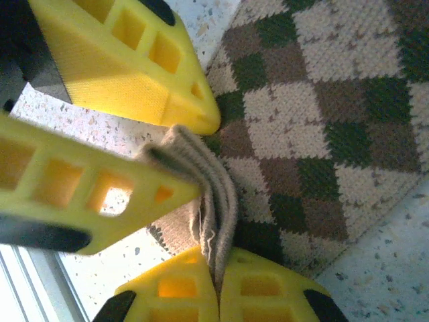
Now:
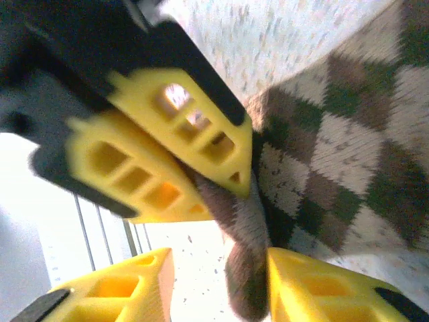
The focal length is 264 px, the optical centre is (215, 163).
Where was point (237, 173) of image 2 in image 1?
moved
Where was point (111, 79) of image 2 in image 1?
out of view
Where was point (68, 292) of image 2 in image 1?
on the gripper
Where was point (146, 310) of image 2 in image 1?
on the gripper
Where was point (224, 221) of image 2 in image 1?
moved
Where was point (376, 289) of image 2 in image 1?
on the gripper
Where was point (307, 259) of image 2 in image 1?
on the gripper
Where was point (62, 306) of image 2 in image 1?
on the gripper
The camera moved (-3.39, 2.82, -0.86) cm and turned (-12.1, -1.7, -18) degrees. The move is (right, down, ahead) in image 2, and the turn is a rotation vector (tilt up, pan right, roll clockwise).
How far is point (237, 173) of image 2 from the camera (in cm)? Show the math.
Match in image 1: it moved, so can't triangulate
Depth ≈ 9.7 cm
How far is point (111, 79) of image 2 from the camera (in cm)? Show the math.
Match in image 1: out of view, so can't triangulate
Depth ≈ 6.3 cm
